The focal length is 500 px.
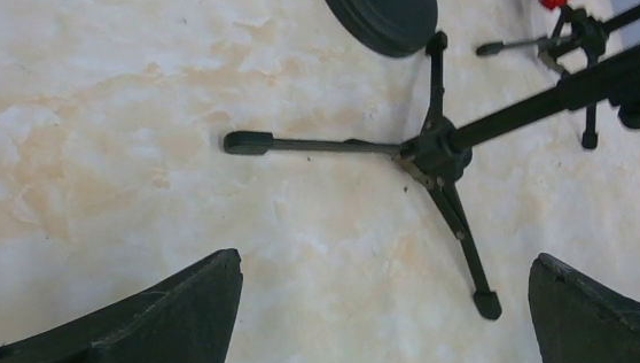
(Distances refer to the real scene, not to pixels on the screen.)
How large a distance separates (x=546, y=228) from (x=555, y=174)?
0.220 feet

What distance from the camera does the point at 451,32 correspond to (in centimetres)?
40.6

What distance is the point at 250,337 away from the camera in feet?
0.746

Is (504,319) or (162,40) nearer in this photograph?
(162,40)

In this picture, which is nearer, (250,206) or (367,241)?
(250,206)

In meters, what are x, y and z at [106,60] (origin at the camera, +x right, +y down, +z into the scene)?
(-0.090, -0.051, 0.225)

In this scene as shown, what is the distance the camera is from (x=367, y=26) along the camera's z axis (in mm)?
323

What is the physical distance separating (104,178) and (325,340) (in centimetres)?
12.7

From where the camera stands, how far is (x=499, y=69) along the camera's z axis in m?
0.440

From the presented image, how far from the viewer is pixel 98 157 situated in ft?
0.695

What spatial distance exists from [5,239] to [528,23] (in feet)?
1.627

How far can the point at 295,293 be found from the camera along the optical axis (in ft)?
0.812

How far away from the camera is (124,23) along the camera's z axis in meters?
0.235

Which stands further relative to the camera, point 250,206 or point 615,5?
point 615,5

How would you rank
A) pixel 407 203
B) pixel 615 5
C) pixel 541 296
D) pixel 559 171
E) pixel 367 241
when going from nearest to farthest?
pixel 541 296
pixel 367 241
pixel 407 203
pixel 559 171
pixel 615 5

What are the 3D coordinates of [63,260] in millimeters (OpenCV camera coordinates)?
(-94, 29, 194)

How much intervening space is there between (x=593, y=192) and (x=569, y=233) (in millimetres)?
91

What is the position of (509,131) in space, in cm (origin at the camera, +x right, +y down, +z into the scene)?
(10.3, -2.7, 26.0)

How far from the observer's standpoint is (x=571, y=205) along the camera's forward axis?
1.499 feet

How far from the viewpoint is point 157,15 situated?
24.6 cm

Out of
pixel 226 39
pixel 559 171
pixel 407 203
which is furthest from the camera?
pixel 559 171

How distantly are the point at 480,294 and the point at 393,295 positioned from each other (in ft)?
0.240

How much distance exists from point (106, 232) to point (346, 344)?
0.129m
